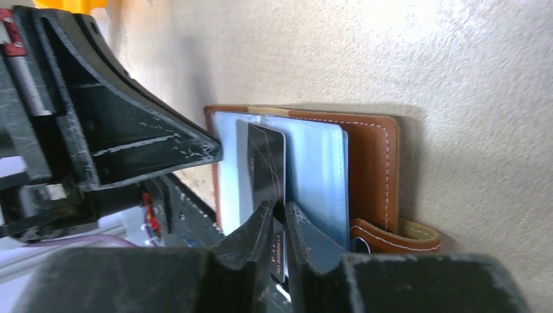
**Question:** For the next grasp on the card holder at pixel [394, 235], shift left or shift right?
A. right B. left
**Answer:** A. right

